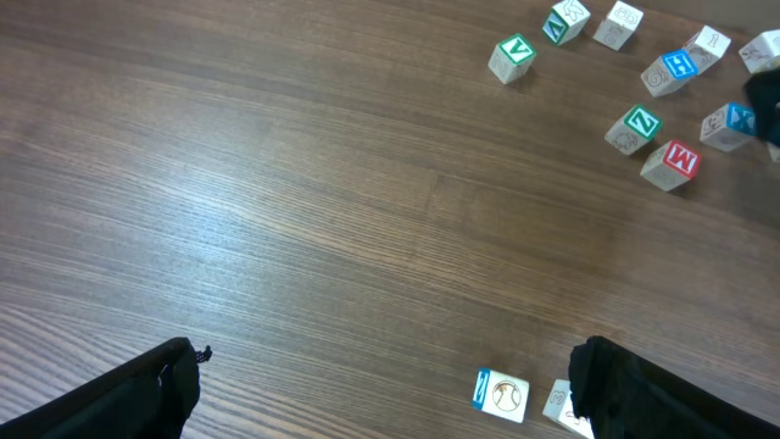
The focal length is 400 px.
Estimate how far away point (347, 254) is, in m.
0.340
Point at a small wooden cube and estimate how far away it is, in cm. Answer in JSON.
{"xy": [631, 132], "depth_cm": 36.7}
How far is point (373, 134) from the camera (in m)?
0.378
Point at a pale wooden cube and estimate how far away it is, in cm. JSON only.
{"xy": [500, 398], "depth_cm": 28.4}
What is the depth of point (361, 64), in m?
0.403
